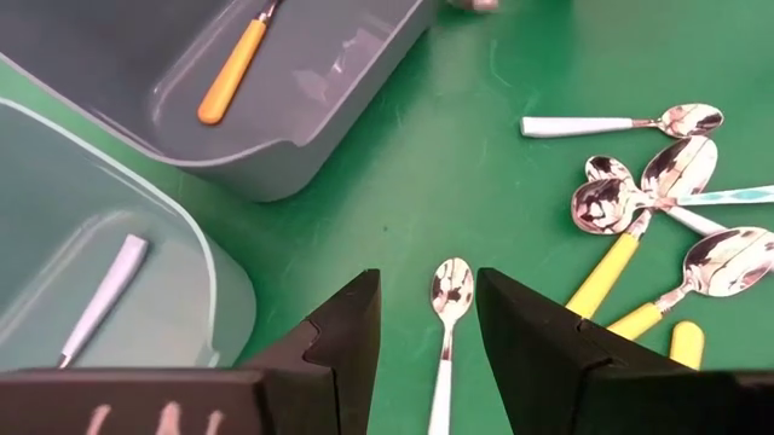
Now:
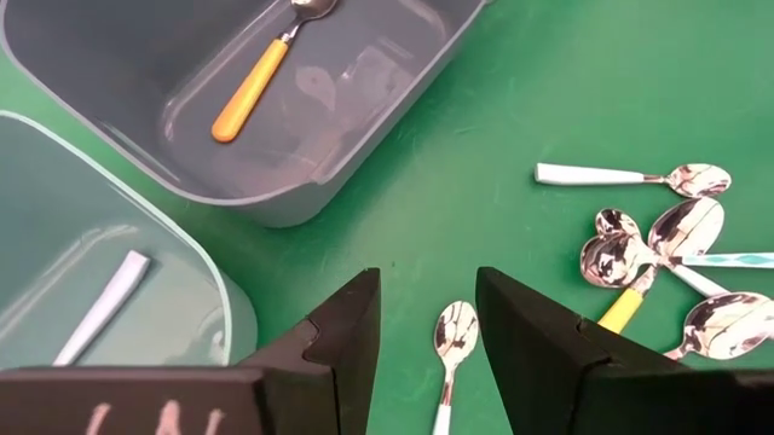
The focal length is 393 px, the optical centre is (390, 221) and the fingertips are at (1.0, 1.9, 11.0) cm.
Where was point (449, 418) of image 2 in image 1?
[450, 376]
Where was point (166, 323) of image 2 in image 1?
[167, 304]
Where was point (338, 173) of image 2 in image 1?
[318, 135]
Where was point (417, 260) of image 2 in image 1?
[410, 223]
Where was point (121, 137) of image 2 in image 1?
[113, 123]
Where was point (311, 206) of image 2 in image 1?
[298, 178]
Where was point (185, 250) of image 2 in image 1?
[181, 230]
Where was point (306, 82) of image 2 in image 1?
[286, 59]
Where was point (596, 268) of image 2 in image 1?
[589, 216]
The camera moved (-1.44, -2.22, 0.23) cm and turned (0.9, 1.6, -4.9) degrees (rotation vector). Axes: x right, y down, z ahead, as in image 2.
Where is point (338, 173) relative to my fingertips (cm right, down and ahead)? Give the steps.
Match in image 1: (318, 135)
Lens distortion: small
Corrected for the turn = (318, 135) rotated by (-0.9, -1.6, 4.9) degrees = (314, 135)
Shift in y = 135 − 173 = -38 px
Pixels from centre = 135 − 221 = -86 px
Depth = (focal length × move down − pixels from centre × move ahead) ÷ shift = (393 × (-2.22) − (-86) × 0.23) ÷ (-38) = (-872.46 − (-19.78)) ÷ (-38) = -852.68 ÷ (-38) = 22.4 cm
Right of the camera = (x − centre x) × depth ÷ focal length = (338 − 390) × 22.4 ÷ 393 = -3.0 cm
Down from the camera = (y − centre y) × depth ÷ focal length = (173 − 221) × 22.4 ÷ 393 = -2.7 cm
Offset = (right, down, depth) − fingertips = (-3.0, -2.7, 22.4) − (1.0, 1.9, 11.0) = (-4.0, -4.6, 11.4) cm
Would closing now pinch that exact spot? no
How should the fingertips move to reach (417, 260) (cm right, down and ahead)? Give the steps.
Match in image 1: (410, 223)
Lens distortion: small
Corrected for the turn = (410, 223) rotated by (-0.9, -1.6, 4.9) degrees = (399, 230)
Shift in y = 230 − 260 = -30 px
Pixels from centre = 230 − 221 = 9 px
Depth = (focal length × move down − pixels from centre × move ahead) ÷ shift = (393 × (-2.22) − 9 × 0.23) ÷ (-30) = (-872.46 − 2.07) ÷ (-30) = -874.53 ÷ (-30) = 29.2 cm
Right of the camera = (x − centre x) × depth ÷ focal length = (417 − 390) × 29.2 ÷ 393 = 2.0 cm
Down from the camera = (y − centre y) × depth ÷ focal length = (260 − 221) × 29.2 ÷ 393 = 2.9 cm
Offset = (right, down, depth) − fingertips = (2.0, 2.9, 29.2) − (1.0, 1.9, 11.0) = (1.0, 1.0, 18.2) cm
Would closing now pinch that exact spot? no
